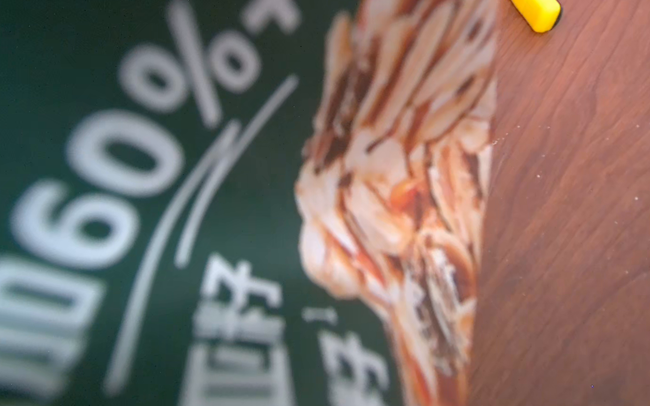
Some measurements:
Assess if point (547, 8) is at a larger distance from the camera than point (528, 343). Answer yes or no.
Yes
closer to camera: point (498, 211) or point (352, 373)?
point (352, 373)
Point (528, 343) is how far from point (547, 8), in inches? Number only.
6.8
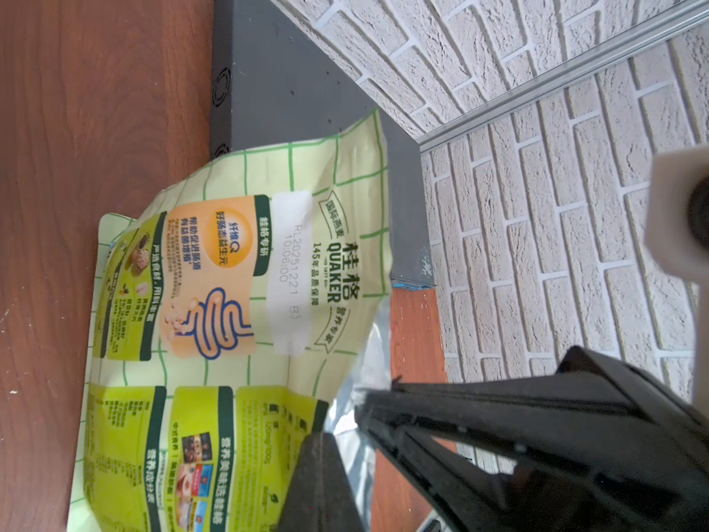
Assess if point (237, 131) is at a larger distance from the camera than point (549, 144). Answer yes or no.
No
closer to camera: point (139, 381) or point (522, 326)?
point (139, 381)
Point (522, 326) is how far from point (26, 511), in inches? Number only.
29.1
